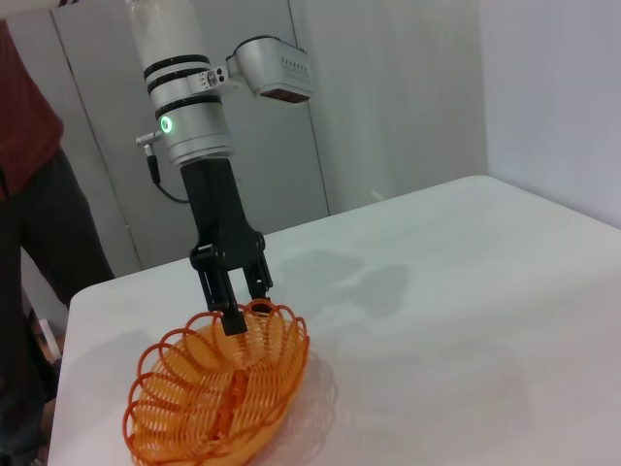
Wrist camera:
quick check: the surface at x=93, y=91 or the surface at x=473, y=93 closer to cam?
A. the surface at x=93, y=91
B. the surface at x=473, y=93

B

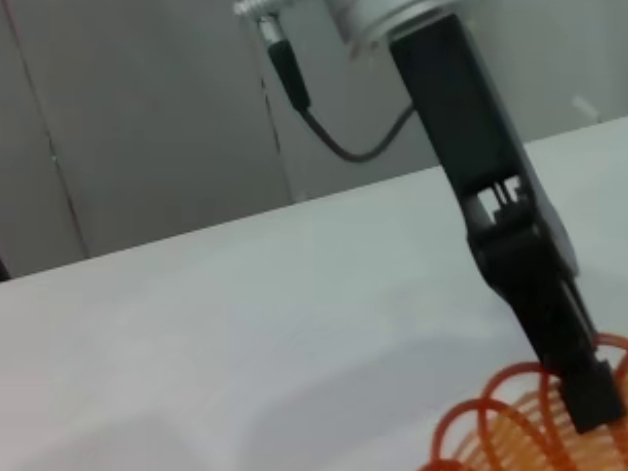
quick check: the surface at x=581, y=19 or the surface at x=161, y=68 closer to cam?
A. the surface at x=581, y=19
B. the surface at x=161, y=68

A

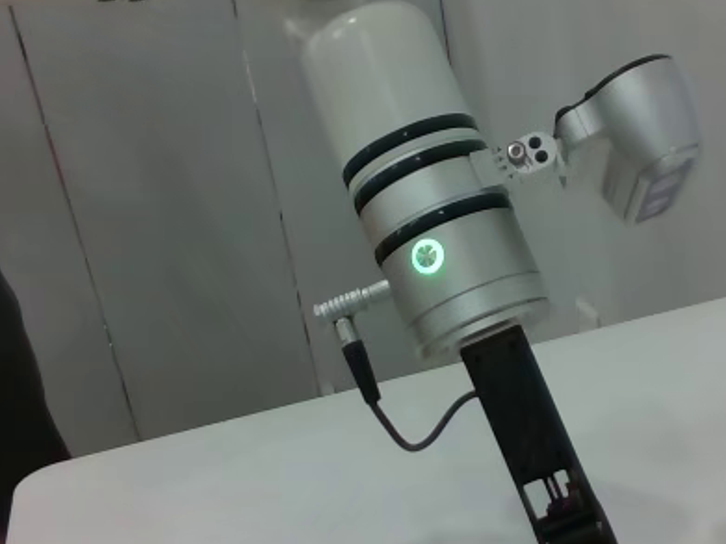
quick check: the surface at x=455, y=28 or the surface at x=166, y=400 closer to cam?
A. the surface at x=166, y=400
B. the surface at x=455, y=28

B

